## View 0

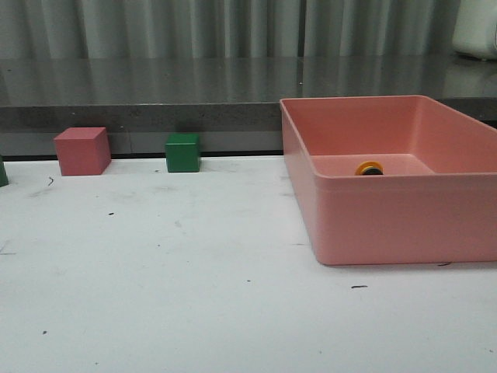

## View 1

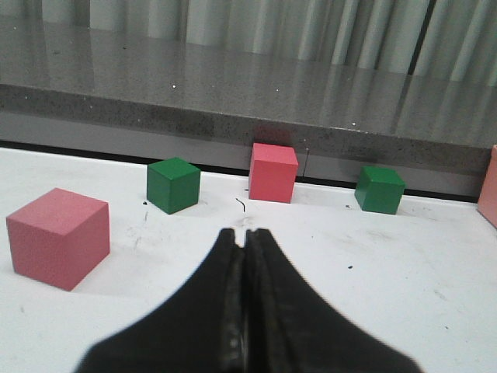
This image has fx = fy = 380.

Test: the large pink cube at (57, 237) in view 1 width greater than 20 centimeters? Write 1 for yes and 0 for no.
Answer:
0
